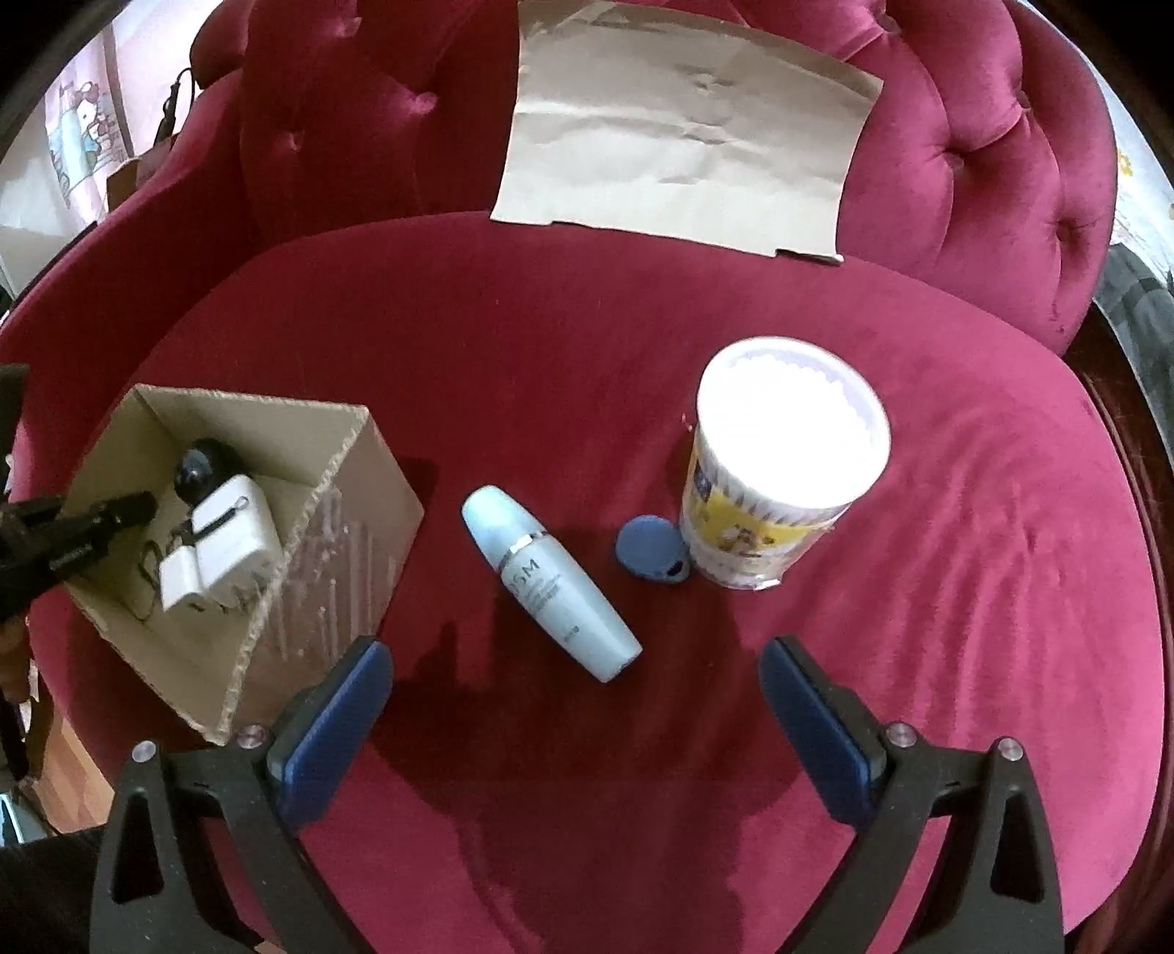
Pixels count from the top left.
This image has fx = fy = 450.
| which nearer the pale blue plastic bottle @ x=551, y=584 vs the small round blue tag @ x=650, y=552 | the pale blue plastic bottle |
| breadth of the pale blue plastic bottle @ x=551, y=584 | 1 in |
